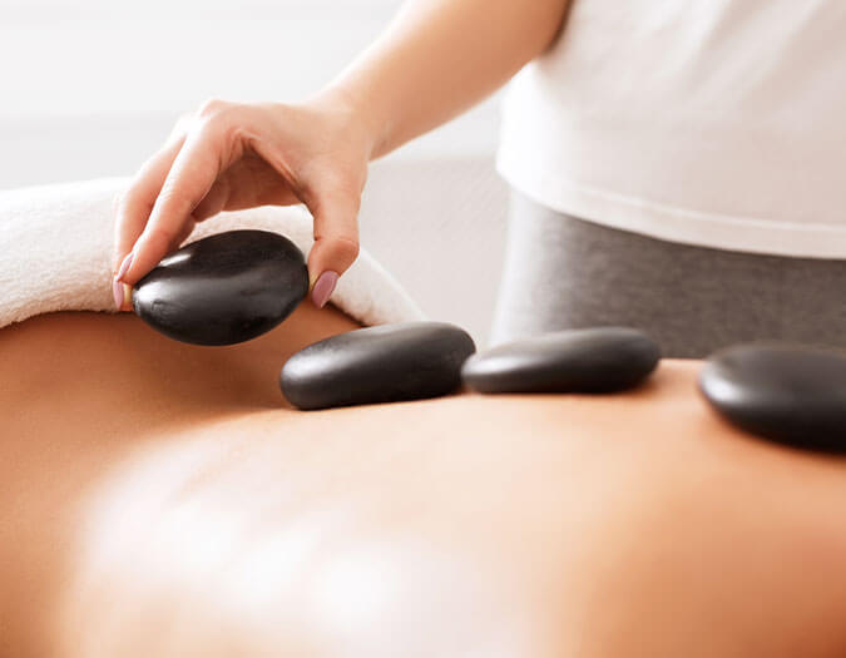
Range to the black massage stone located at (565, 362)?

Roughly 636 millimetres

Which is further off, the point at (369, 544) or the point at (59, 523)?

The point at (59, 523)

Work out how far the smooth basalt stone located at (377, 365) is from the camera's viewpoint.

Roughly 691 millimetres

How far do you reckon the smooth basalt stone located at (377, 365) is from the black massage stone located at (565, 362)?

Roughly 91 millimetres

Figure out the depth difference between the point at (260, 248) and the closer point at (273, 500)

Roughly 116 millimetres

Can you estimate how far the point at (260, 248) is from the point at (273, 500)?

Roughly 154 millimetres

